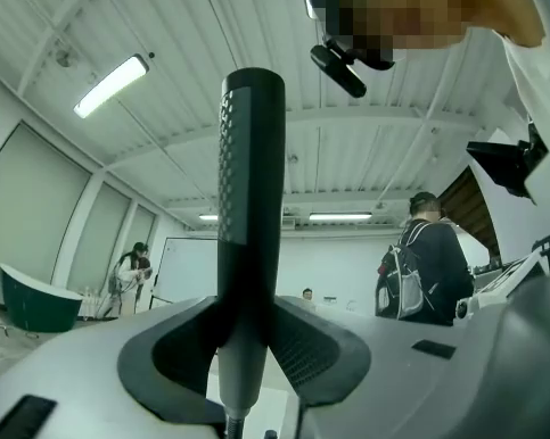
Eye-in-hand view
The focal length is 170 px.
distance camera point (196, 79)
[A] 1.4 meters [B] 0.8 meters
-> [A] 1.4 meters
Camera distance of point (252, 64)?
[A] 0.4 meters [B] 2.5 meters [C] 0.8 meters [D] 1.4 meters
-> [D] 1.4 meters
Is the separation between point (305, 176) and the camera under 5 meters?
[A] No [B] Yes
-> [B] Yes
